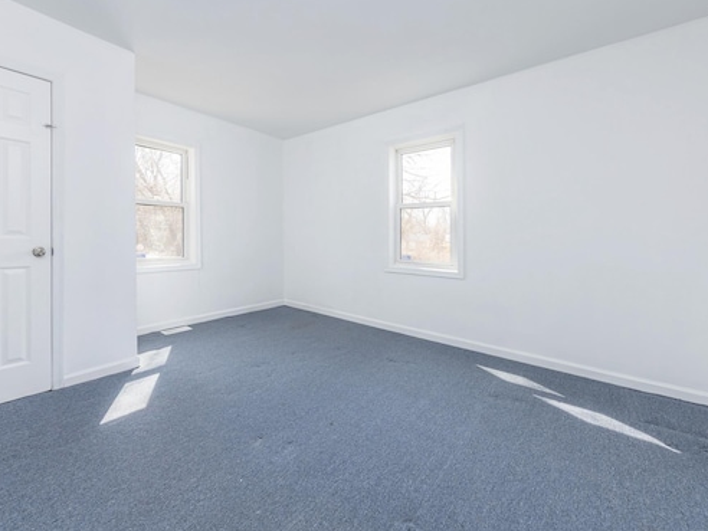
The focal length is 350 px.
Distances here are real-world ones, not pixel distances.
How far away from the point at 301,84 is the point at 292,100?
0.41m

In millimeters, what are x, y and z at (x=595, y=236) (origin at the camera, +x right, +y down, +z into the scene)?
(1835, -232, 2929)

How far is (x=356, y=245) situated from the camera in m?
4.49

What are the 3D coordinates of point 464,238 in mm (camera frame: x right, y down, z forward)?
(1056, -279, 3586)

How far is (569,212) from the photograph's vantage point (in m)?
3.03

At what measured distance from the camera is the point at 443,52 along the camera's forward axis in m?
2.83

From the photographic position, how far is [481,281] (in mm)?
3512

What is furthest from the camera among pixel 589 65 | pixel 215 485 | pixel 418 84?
pixel 418 84

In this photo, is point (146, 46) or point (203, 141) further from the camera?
point (203, 141)

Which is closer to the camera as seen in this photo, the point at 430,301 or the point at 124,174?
the point at 124,174

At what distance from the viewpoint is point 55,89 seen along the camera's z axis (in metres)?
2.18

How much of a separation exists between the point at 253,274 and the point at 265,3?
3441 millimetres

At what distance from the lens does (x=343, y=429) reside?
6.73 ft

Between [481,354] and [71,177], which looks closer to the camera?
[71,177]

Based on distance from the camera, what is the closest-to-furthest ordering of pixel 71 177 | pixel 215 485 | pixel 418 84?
pixel 215 485 < pixel 71 177 < pixel 418 84

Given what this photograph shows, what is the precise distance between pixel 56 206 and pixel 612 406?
158 inches

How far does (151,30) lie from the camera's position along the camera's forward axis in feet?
7.58

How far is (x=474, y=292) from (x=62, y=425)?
3.37m

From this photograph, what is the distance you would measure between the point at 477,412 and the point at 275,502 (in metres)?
1.42

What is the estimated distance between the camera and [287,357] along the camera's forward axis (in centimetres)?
316

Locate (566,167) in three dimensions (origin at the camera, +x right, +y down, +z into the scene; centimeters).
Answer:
(169, -80, 302)

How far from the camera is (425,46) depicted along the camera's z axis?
2.73 m

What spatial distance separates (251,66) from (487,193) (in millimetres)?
2439
